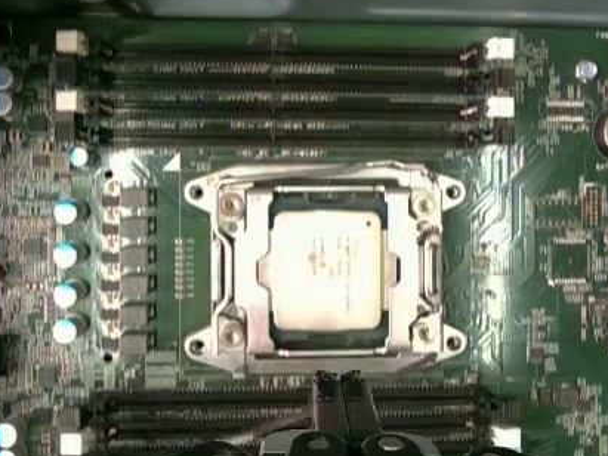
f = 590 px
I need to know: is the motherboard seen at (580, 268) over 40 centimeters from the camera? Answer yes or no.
no
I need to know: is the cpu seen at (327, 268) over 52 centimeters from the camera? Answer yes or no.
no
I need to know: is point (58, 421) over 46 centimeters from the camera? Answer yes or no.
no
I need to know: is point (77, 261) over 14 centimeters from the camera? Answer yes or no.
yes
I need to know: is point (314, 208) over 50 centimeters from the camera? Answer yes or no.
no
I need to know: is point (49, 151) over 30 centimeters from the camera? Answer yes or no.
no
